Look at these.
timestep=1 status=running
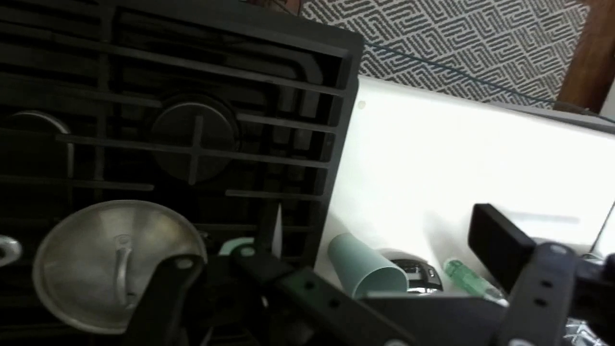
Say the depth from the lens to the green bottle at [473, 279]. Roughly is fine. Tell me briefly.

It's 0.65 metres away.

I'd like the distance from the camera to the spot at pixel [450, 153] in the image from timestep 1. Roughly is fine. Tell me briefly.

0.61 metres, roughly.

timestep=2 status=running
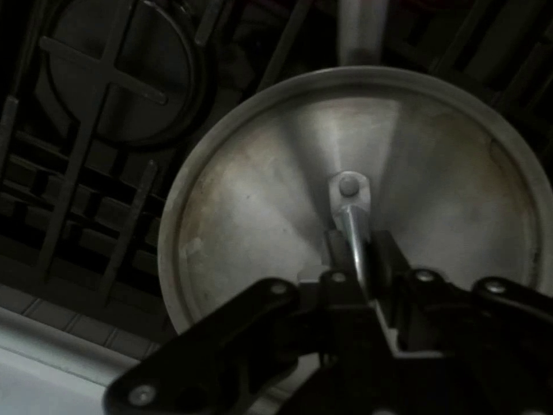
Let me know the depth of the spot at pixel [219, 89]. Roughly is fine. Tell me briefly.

Looks like 0.32 metres.

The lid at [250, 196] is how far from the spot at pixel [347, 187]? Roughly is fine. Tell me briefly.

Looks like 0.05 metres.

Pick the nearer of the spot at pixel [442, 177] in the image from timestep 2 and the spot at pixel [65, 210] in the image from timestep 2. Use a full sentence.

The closer one is the spot at pixel [442, 177] in the image from timestep 2.

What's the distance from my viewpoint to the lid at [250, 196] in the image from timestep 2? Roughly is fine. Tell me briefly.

Estimated at 0.20 metres.

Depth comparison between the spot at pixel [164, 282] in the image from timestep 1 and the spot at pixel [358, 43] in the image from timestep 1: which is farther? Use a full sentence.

The spot at pixel [358, 43] in the image from timestep 1 is farther.

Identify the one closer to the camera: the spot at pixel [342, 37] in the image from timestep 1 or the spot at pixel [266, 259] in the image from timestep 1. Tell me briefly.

the spot at pixel [266, 259] in the image from timestep 1

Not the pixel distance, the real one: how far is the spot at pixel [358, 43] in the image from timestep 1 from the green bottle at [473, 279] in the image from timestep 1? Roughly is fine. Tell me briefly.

0.48 metres or so.

